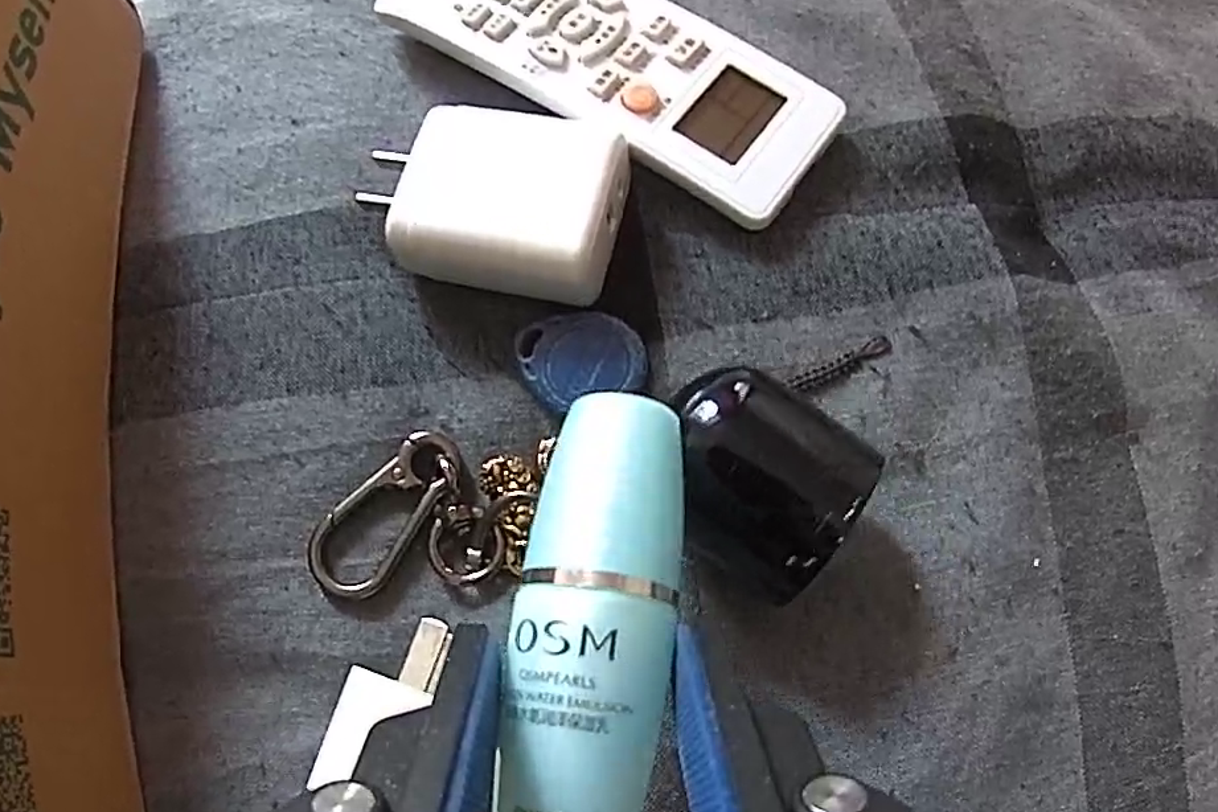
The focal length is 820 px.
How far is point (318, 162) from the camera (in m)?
0.209
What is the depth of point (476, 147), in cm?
18.4
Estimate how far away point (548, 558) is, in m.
0.121
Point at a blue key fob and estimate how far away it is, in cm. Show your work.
Position in the image: (569, 359)
Edges: (522, 376), (642, 340)
Size in pixels = sqrt((642 - 522)^2 + (376 - 340)^2) = 125 px
True size: about 2.9 cm
Depth = focal length * true size / size in pixels = 820 * 2.9 / 125 = 19.0 cm
